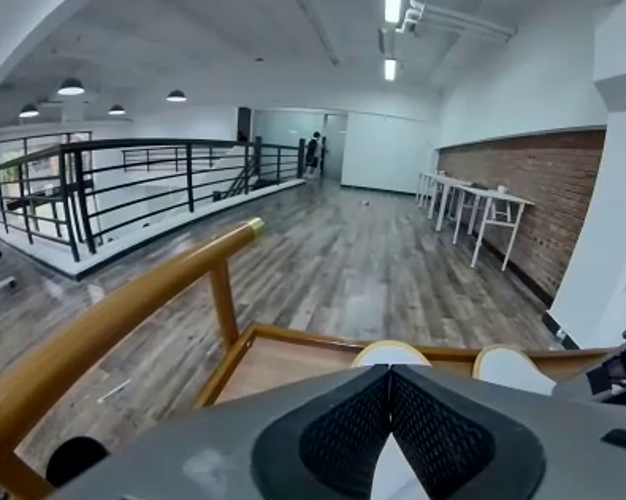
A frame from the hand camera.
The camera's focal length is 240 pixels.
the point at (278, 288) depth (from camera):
5.6 feet.
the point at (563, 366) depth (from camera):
0.6 feet.
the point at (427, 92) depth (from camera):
15.0 feet.
